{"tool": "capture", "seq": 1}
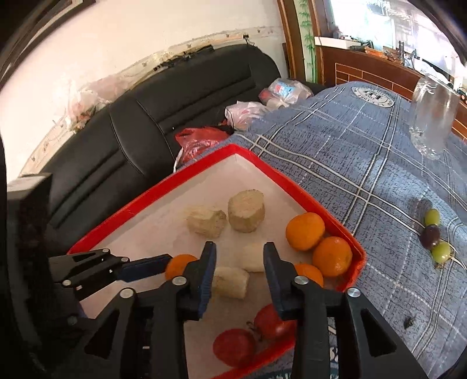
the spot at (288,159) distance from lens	22.5 cm
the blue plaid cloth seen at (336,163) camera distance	19.6 cm
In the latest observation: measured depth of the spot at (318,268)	12.6 cm
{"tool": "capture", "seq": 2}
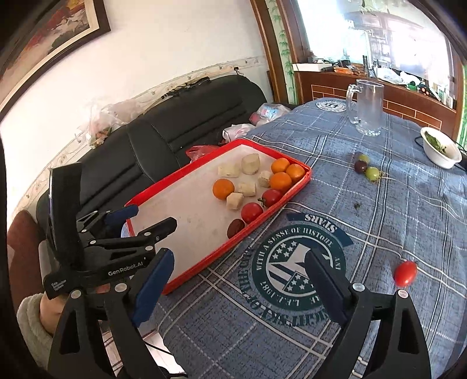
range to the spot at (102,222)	18.3 cm
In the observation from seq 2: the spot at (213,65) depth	113.0 cm
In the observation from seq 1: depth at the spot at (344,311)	5.7 cm
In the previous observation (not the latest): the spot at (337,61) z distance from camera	71.6 cm
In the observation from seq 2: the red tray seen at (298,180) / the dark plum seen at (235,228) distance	13.0 cm
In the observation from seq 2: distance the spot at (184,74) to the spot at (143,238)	134.5 cm
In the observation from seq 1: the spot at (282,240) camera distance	16.3 cm
